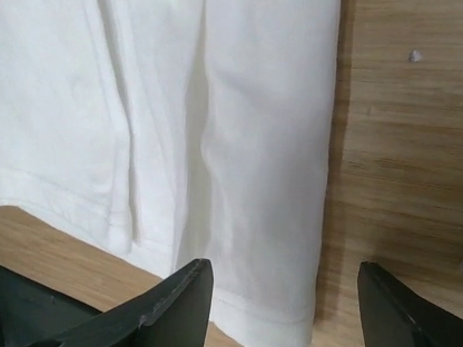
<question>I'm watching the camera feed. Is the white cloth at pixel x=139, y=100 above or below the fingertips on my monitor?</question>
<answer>Above.</answer>
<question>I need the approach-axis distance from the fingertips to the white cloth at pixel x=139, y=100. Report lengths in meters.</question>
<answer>0.070 m.</answer>
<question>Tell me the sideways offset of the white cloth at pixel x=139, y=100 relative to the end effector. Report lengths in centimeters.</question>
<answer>Left by 6.0 cm.</answer>
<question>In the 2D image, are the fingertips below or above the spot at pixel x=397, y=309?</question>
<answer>Above.</answer>
